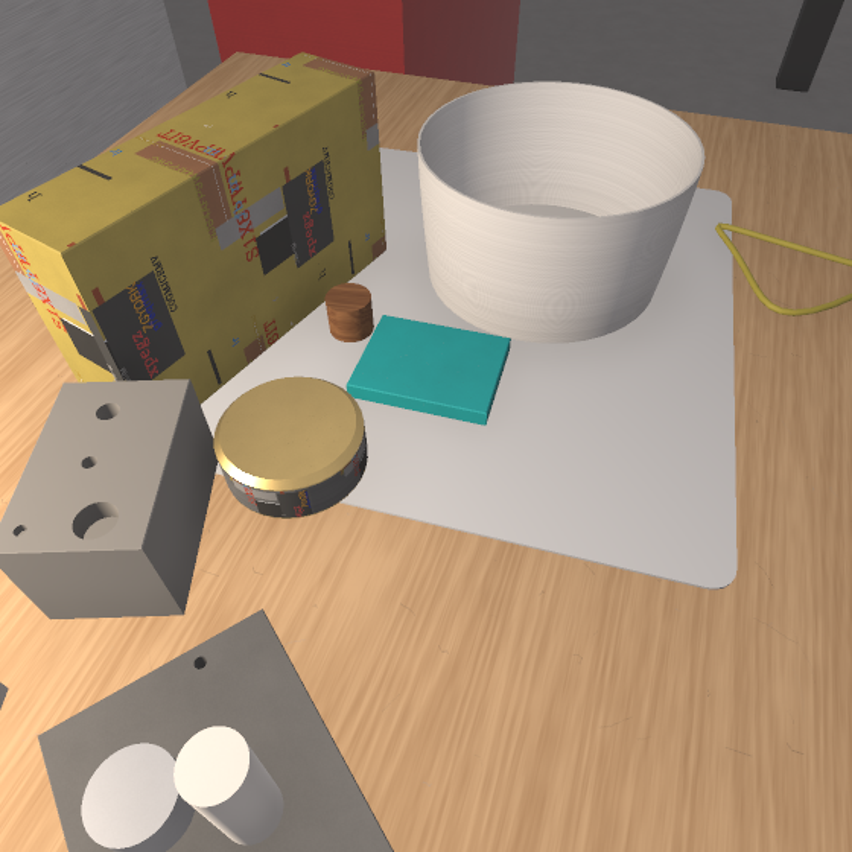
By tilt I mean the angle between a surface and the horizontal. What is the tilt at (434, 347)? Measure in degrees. 0
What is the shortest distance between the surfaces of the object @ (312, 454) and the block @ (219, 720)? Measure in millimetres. 65
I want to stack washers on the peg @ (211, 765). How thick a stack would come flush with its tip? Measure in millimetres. 63
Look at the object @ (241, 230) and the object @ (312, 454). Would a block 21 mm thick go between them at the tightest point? Yep
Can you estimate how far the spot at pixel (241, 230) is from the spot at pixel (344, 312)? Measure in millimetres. 87
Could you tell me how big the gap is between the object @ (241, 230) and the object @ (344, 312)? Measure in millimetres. 19
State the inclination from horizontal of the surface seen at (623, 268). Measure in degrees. 86
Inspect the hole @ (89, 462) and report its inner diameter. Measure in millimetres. 8
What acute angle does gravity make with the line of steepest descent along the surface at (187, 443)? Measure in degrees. 0
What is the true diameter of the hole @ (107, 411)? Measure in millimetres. 12
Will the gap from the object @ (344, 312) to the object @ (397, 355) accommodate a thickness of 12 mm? Nope
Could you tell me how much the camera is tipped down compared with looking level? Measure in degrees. 49
